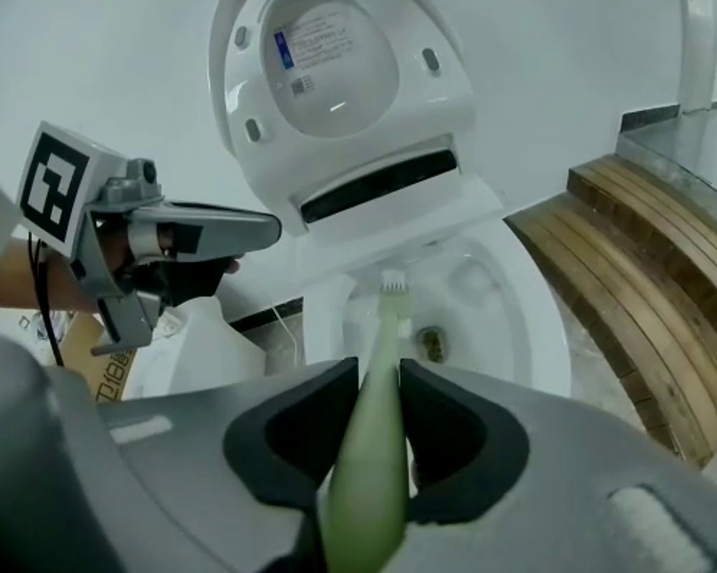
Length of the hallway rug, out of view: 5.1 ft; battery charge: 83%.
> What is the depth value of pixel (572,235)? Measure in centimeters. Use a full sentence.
Measured from the camera, pixel (572,235) is 52.2 centimeters away.
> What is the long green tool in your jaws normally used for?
Scrubbing surfaces clean
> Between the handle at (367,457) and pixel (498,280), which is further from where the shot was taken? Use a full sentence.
Of pixel (498,280) and the handle at (367,457), the camera is farther from pixel (498,280).
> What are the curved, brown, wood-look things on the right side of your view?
Steps
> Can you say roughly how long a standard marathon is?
About 42.2 kilometres
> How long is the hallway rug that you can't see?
The hallway rug is 5.1 ft long.
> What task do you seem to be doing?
Cleaning a toilet
